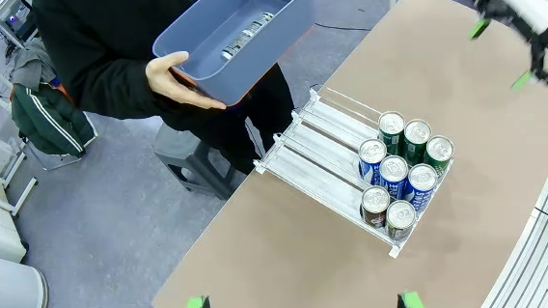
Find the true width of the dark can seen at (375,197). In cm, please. 4.7 centimeters
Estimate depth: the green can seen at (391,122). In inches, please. 25.2 inches
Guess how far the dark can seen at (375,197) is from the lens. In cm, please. 61.2 centimeters
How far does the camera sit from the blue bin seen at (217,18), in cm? 63.6 centimeters
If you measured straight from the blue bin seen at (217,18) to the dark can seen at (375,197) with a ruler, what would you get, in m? 0.478 meters
